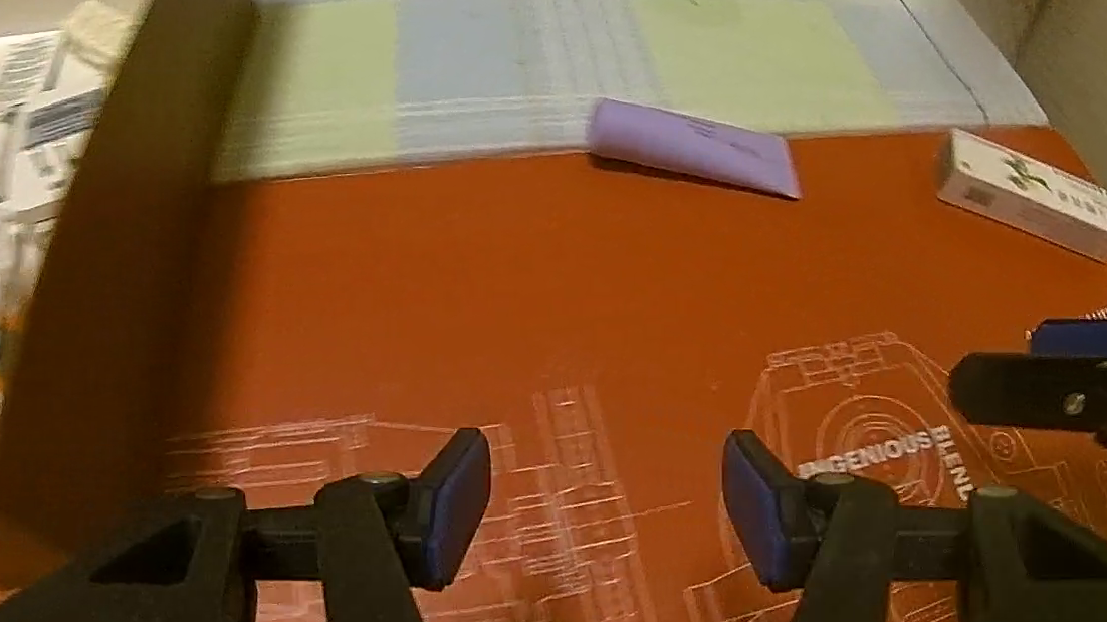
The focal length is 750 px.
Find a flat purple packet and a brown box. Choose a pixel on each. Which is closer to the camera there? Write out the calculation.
Flat purple packet: pixel (696, 148), depth ~ 36.8 cm
Brown box: pixel (159, 188), depth ~ 25.3 cm
Compare the depths: 25.3 < 36.8
Closer to the camera: brown box
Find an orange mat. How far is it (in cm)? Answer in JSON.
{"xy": [591, 319], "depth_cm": 32.0}
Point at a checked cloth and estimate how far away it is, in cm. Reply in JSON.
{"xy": [530, 27], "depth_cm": 43.0}
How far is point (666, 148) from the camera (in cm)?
36.5
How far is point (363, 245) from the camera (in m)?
0.32
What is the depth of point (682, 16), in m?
0.46
